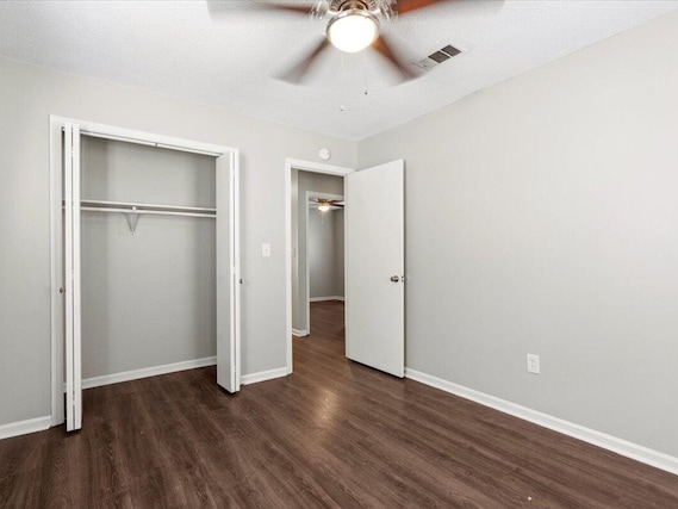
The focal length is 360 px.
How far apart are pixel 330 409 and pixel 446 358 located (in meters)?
1.15

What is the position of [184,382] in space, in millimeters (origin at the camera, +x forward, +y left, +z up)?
(3381, 1470, -1205)

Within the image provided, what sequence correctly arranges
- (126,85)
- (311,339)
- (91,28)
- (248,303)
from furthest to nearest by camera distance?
1. (311,339)
2. (248,303)
3. (126,85)
4. (91,28)

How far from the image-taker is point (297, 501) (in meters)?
1.79

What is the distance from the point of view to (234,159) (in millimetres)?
3142

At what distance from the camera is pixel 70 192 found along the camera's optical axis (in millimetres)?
2382

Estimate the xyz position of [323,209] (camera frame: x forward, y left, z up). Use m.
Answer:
(8.76, 0.39, 1.09)

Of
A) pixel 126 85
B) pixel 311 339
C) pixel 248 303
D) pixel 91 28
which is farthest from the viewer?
pixel 311 339

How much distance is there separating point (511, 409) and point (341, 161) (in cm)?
287

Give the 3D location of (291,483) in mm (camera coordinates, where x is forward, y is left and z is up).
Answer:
(1923, 256, -1212)

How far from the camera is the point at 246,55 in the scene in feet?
7.77

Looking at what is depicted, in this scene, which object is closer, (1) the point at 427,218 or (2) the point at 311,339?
(1) the point at 427,218

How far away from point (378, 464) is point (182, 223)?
2908 mm

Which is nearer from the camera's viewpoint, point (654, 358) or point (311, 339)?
point (654, 358)

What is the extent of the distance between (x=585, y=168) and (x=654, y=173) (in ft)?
1.15

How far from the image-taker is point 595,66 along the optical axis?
238cm

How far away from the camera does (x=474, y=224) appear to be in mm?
3072

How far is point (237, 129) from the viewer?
11.0 feet

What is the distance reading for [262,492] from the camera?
184 centimetres

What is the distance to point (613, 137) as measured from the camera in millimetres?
2318

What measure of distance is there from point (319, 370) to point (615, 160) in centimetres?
297

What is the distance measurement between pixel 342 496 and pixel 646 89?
281 cm
